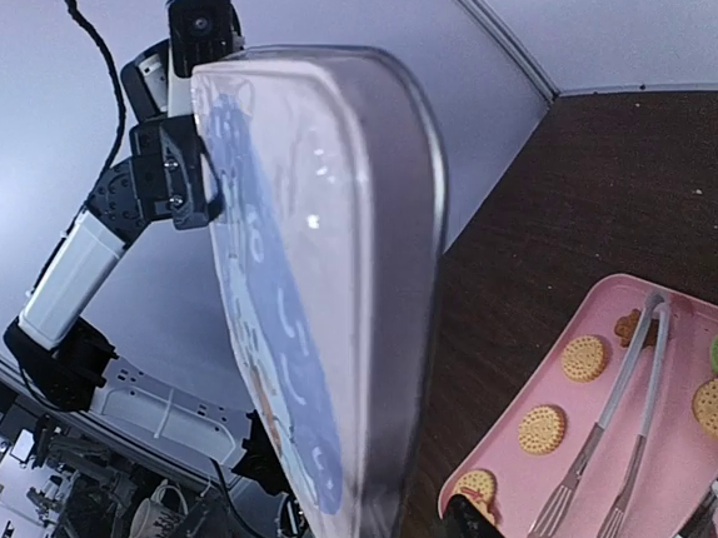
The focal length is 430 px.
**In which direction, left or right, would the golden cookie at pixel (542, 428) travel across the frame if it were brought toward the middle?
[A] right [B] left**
B

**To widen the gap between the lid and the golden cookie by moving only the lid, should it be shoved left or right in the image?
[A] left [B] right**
A

